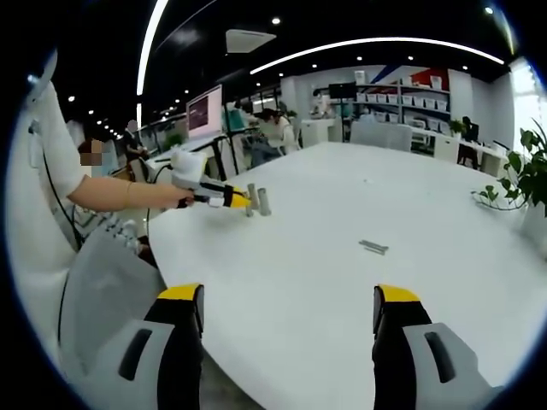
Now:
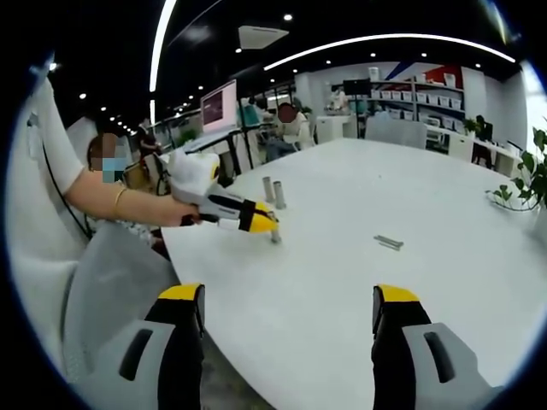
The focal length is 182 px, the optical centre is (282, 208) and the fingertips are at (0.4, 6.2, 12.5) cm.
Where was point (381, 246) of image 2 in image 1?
[366, 250]
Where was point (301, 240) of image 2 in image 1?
[287, 245]
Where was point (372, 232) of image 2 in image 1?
[357, 237]
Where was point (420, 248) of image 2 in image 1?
[407, 251]
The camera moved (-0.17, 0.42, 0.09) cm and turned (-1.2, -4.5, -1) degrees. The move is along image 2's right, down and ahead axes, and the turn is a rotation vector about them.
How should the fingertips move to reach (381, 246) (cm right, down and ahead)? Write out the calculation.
In image 1: (366, 250)
Lens distortion: too large to triangulate
Depth ~ 27.4 cm
Right of the camera ~ 17.0 cm
Down from the camera ~ 6.5 cm
From the fingertips = (right, down, depth) - fingertips = (17.0, 6.5, 27.4) - (0.4, 6.2, 12.5) = (16.6, 0.3, 14.9) cm
Is that point where the fingertips would close? no
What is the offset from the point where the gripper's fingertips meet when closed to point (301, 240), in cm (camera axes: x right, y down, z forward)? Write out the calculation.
In image 1: (287, 245)
Lens distortion: small
With the camera's turn undone = (287, 245) rotated by (1.2, 4.5, 1) degrees = (301, 241)
Shift in y = 241 - 240 = 1 px, too small to triangulate
Depth ~ 32.5 cm
Right of the camera ~ 3.4 cm
Down from the camera ~ 5.9 cm
From the fingertips = (right, down, depth) - fingertips = (3.4, 5.9, 32.5) - (0.4, 6.2, 12.5) = (3.0, -0.3, 20.0) cm
Is that point where the fingertips would close? no
